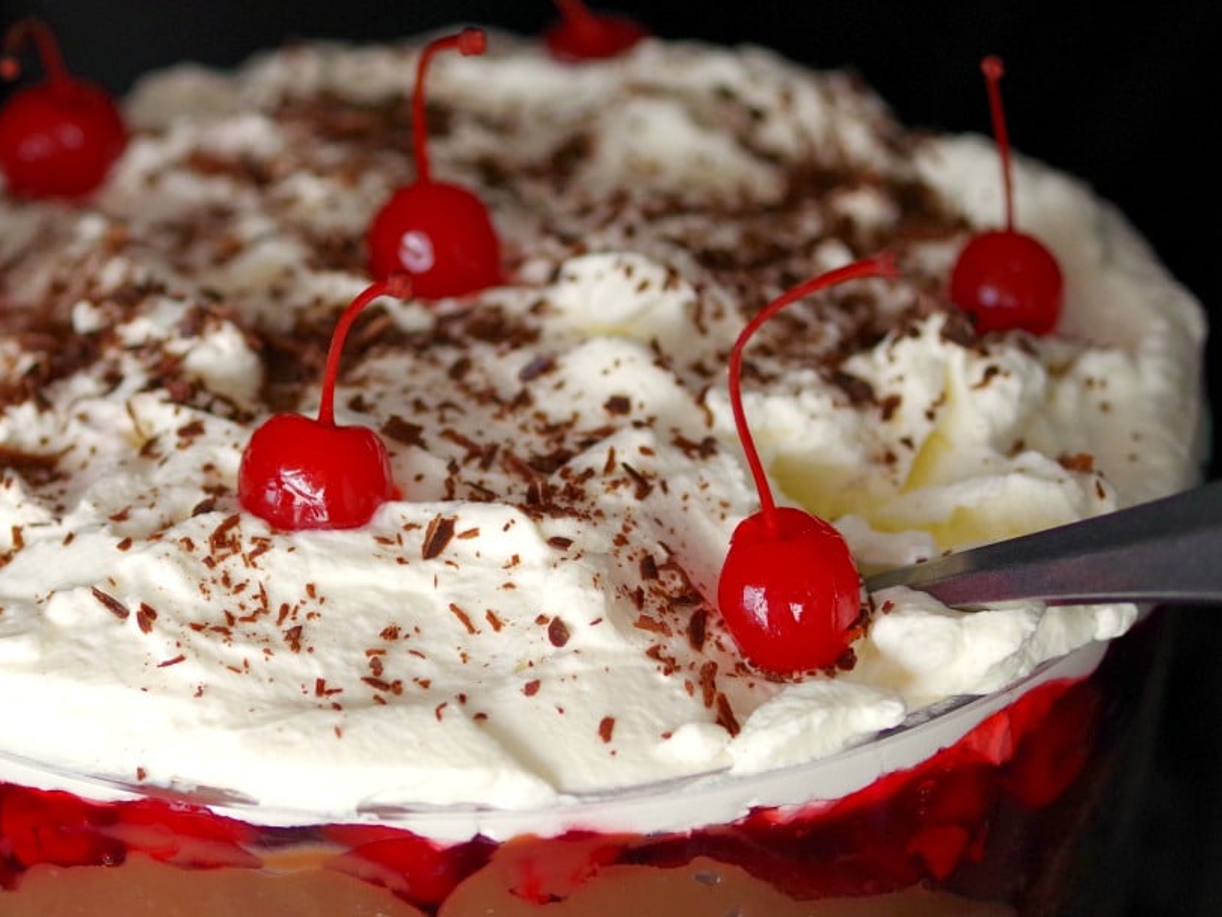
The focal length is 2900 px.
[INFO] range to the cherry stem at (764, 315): 35.0 cm
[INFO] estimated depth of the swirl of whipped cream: 38.9 cm
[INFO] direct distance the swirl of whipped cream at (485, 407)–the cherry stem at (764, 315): 5.1 cm
